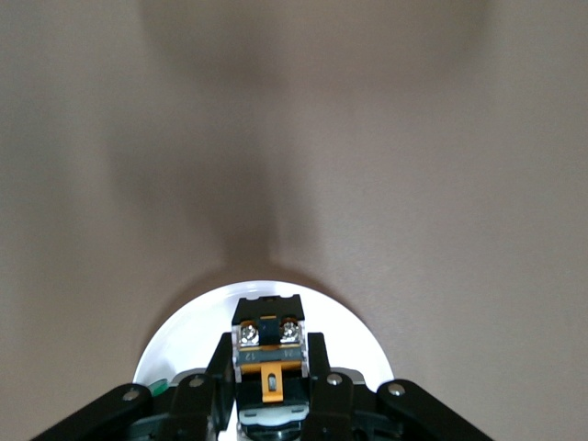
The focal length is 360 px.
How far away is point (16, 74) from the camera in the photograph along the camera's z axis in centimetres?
25.3

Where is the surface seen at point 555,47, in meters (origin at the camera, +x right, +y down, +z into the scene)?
(0.190, -0.128, 0.259)

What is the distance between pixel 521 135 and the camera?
260 millimetres

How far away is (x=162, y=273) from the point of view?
0.844 feet

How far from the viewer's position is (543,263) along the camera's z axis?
0.860ft

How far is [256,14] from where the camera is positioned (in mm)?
256

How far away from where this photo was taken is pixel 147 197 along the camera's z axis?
256mm

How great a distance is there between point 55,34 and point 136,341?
0.23 meters

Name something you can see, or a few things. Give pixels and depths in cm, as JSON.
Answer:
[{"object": "orange switch", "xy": [268, 347], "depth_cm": 12.5}, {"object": "plate", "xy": [185, 343], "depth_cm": 24.8}]

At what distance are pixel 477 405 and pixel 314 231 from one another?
17.9 centimetres

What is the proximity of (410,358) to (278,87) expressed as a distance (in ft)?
0.72

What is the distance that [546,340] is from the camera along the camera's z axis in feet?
0.86

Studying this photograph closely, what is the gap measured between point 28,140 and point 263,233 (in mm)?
182

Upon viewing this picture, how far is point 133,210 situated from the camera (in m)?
0.26

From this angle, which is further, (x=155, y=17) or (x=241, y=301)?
(x=155, y=17)

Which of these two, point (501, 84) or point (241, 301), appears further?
point (501, 84)

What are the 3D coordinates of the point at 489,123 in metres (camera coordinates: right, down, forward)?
(0.142, -0.072, 0.259)
